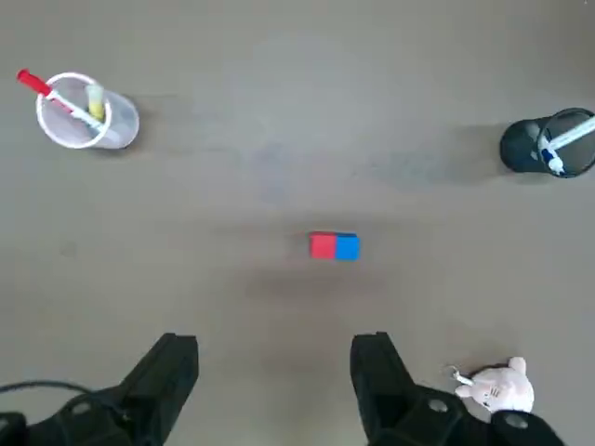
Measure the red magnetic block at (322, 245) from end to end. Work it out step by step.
Physical size ≈ 3.9 cm
Edges: (310, 245), (336, 245)
Apparent size = 336 - 310 = 26 px
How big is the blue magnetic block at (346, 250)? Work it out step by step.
Physical size ≈ 3.8 cm
Edges: (346, 259), (348, 234)
Apparent size = √((348 - 346)² + (259 - 234)²) = 25 px
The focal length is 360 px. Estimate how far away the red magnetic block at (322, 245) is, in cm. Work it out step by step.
Depth = focal length · physical size / apparent size = 360 · 3.9 / 26 = 54.0 cm
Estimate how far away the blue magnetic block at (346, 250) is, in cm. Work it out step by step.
Depth = focal length · physical size / apparent size = 360 · 3.8 / 25 = 54.7 cm
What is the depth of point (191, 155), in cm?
54.7
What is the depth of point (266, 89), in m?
0.535
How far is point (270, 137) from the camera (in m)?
0.546
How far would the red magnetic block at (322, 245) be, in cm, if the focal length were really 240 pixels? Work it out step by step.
Depth = focal length · physical size / apparent size = 240 · 3.9 / 26 = 36.0 cm
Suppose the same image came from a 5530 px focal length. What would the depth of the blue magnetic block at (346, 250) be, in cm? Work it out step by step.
Depth = focal length · physical size / apparent size = 5530 · 3.8 / 25 = 840.6 cm
